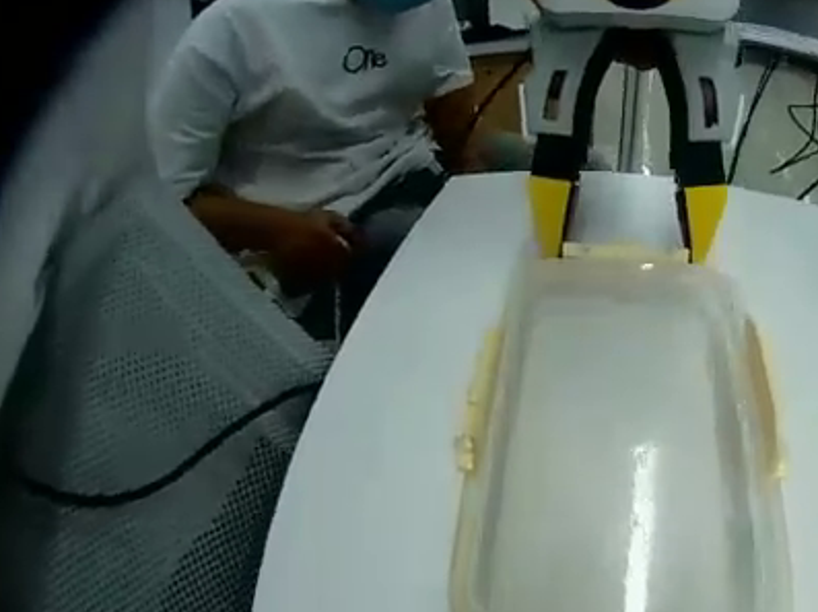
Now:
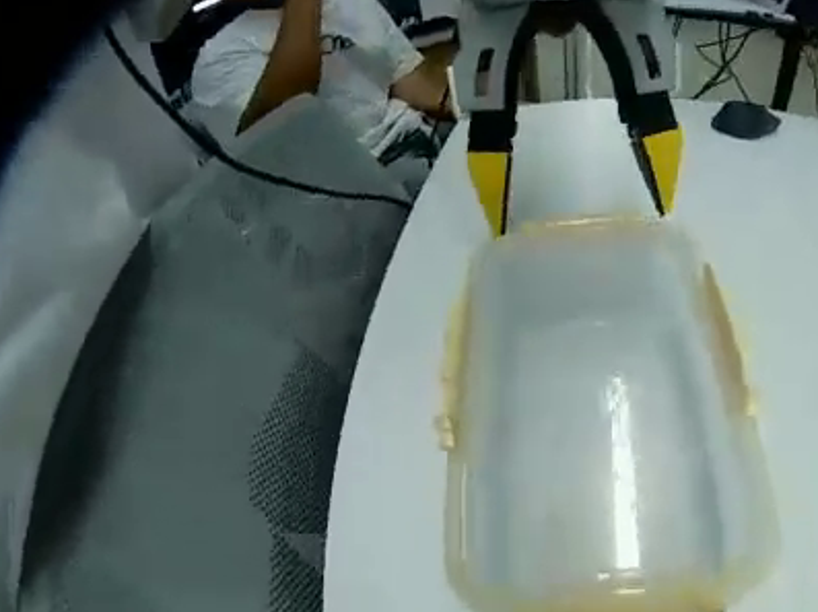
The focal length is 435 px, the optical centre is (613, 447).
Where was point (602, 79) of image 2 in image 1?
[660, 124]
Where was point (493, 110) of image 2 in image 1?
moved
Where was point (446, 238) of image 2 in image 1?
[342, 529]
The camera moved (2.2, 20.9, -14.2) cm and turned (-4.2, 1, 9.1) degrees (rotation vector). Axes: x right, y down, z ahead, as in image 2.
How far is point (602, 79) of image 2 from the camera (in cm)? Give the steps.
In image 1: (660, 124)
Lens distortion: too large to triangulate
Depth by eye ~ 182.6 cm
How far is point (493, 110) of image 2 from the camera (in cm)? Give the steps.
In image 1: it moved, so can't triangulate
Depth by eye ~ 15.3 cm
